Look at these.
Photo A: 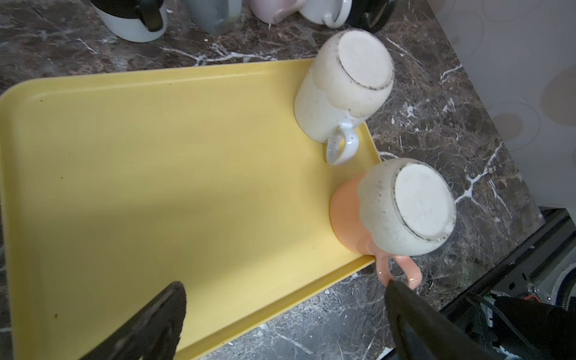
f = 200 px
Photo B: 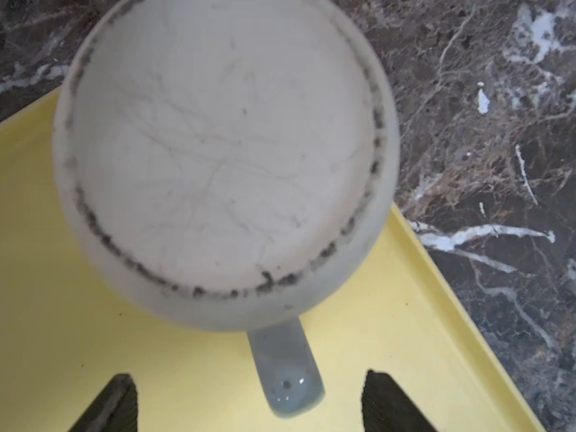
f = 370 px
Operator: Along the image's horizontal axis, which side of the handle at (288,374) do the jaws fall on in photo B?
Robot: left
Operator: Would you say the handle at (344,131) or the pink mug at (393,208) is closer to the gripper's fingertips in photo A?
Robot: the pink mug
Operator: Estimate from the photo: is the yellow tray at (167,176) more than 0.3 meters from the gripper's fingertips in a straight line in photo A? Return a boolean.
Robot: false
